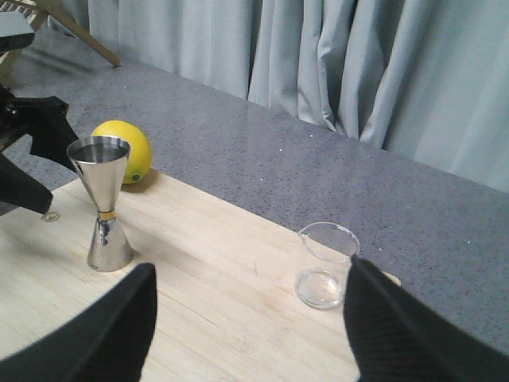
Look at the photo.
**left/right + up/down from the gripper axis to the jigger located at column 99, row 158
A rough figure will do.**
0.12 meters left and 0.02 meters down

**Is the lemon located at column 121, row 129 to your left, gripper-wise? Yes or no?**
Yes

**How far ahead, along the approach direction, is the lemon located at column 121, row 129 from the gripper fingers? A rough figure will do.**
Roughly 0.35 meters

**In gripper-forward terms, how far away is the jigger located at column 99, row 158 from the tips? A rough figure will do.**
Roughly 0.20 meters

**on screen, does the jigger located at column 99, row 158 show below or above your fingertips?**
Above

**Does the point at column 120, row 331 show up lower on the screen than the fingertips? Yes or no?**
Yes

